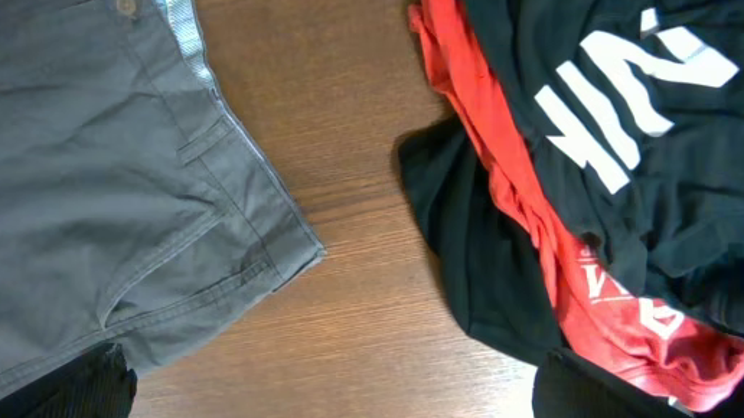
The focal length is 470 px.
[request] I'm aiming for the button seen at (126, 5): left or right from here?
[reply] Left.
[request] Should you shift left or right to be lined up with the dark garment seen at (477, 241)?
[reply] Right.
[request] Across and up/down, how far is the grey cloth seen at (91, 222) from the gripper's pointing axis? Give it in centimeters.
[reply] 19 centimeters left; 9 centimeters down.
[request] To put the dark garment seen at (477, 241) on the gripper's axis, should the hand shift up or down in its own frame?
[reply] Down.
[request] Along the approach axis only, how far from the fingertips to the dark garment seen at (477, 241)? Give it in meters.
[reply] 0.22 meters.
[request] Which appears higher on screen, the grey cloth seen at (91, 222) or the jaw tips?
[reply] The grey cloth seen at (91, 222).
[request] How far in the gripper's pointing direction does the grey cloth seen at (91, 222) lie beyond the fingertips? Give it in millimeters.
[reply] 247 millimeters.
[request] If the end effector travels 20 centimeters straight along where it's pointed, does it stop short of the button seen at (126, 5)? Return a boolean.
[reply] True
